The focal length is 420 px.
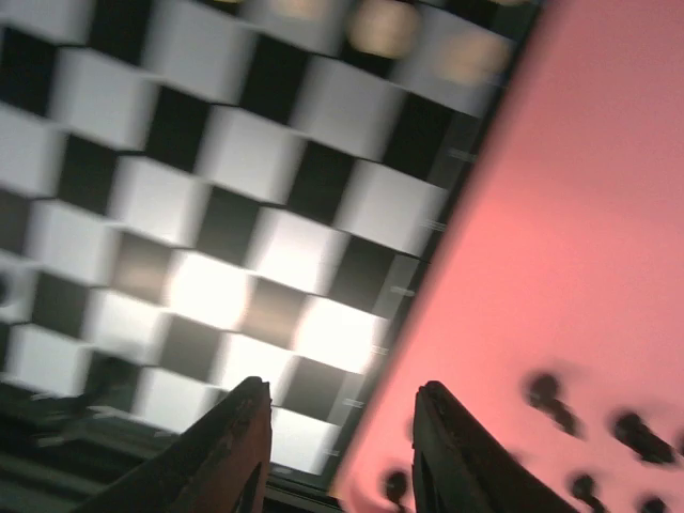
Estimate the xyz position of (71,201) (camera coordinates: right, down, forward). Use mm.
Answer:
(-118, -24, 180)

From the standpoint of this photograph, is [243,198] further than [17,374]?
No

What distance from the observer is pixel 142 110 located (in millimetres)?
170

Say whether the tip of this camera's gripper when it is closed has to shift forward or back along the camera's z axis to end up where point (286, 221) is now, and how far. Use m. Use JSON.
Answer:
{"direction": "forward", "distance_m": 0.087}

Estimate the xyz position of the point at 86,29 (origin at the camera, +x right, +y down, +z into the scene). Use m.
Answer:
(-0.101, -0.089, 0.162)

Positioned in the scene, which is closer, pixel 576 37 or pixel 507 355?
pixel 576 37

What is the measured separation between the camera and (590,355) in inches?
8.47

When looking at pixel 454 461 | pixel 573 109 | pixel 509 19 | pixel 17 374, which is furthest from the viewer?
pixel 17 374

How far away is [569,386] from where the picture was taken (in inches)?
8.67

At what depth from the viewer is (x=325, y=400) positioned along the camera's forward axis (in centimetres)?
20.7

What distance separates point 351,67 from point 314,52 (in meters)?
0.015

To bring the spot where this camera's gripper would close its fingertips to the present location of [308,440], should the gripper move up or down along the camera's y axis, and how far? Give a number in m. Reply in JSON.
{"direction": "down", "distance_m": 0.061}

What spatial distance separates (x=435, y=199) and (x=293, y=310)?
0.266 ft

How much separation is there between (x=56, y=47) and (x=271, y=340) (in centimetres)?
15.0

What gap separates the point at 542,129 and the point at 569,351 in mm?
113

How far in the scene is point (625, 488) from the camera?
239 mm

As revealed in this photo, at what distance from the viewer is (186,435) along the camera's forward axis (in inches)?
2.48

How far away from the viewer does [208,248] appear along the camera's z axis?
18.6cm

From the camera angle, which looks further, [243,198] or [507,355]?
[507,355]

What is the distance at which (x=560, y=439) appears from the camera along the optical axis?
9.02 inches

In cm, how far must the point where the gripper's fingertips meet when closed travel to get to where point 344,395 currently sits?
11.7

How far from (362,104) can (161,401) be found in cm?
17.0

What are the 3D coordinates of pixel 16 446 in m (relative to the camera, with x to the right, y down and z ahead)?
(-0.189, 0.110, 0.241)

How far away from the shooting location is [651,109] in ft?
0.598

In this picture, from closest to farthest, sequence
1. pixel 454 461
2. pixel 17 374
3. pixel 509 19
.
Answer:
pixel 454 461
pixel 509 19
pixel 17 374

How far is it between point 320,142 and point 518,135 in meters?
0.088

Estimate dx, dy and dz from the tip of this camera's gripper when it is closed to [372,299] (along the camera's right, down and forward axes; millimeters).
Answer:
(13, -14, 98)
